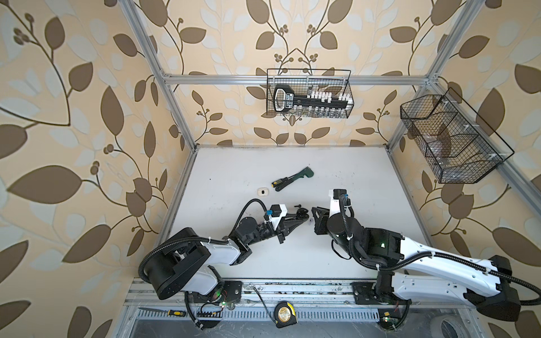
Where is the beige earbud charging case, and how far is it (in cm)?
(261, 192), 100.3 cm
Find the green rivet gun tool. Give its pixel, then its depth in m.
(279, 184), 1.038 m
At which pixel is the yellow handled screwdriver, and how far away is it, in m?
(170, 312), 0.702 m
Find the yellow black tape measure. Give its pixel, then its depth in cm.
(285, 315), 68.0 cm
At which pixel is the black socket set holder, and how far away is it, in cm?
(285, 99), 84.8 cm
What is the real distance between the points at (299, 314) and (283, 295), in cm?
8.0
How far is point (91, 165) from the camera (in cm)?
60.6
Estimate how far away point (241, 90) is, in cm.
99.1
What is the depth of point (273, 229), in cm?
68.1
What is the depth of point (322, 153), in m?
1.201
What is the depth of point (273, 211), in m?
0.643
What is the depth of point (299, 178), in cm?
107.9
